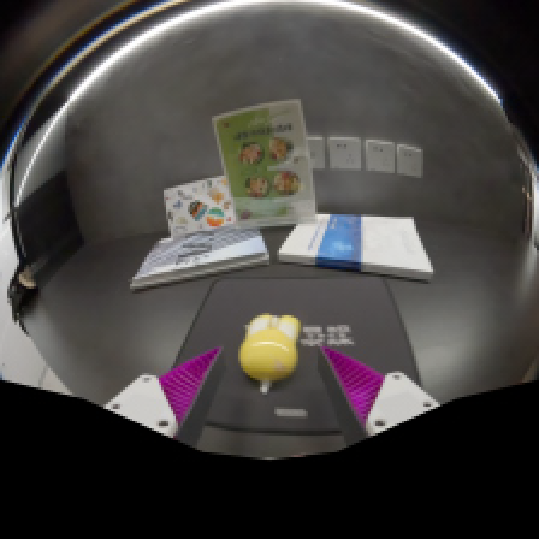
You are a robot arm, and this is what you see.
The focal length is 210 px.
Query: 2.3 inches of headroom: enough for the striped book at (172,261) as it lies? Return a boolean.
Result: true
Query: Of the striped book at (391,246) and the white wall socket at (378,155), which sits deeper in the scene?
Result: the white wall socket
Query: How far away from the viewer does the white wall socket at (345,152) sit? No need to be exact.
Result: approx. 18 inches
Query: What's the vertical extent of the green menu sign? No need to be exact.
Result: approx. 12 inches
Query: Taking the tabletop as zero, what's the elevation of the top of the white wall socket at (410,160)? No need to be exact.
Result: approx. 9 inches
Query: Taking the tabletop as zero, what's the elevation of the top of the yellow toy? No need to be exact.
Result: approx. 2 inches
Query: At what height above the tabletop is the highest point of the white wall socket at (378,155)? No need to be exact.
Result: approx. 9 inches
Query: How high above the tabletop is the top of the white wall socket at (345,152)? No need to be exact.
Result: approx. 9 inches
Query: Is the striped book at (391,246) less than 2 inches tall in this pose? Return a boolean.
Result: true
